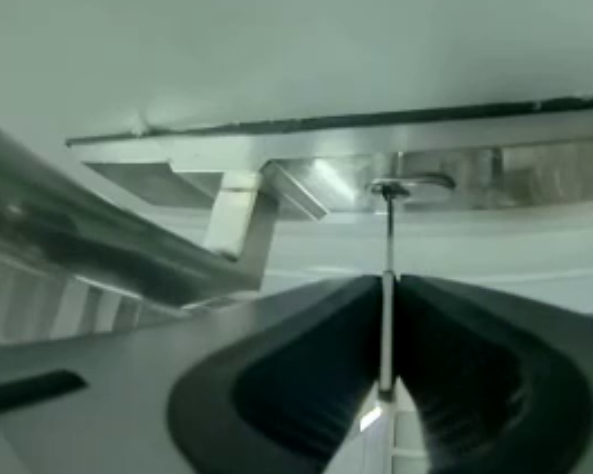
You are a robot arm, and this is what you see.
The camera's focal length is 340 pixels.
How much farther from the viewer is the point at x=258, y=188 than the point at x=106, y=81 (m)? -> 0.043
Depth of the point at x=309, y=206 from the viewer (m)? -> 0.161
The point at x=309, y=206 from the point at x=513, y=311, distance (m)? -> 0.102
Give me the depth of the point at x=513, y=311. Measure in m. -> 0.076
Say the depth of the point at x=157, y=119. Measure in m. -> 0.127
